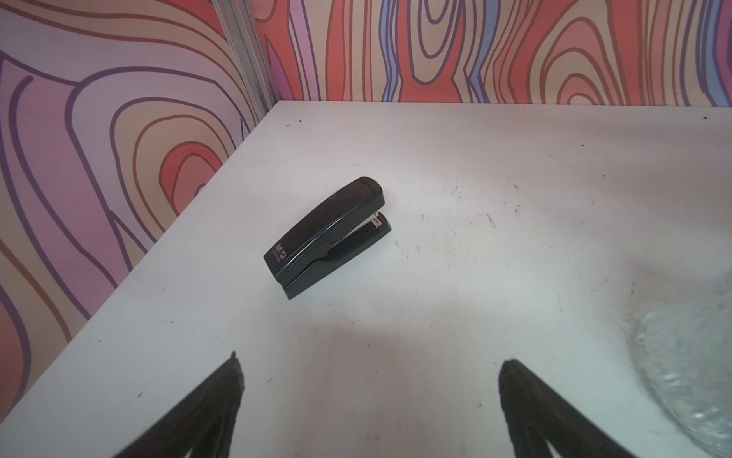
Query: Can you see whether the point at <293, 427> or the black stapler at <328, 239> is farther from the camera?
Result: black stapler at <328, 239>
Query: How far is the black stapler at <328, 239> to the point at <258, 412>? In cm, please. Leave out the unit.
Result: 10.8
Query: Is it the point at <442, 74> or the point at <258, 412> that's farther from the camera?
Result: point at <442, 74>
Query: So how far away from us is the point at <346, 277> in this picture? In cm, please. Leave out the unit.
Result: 20.9
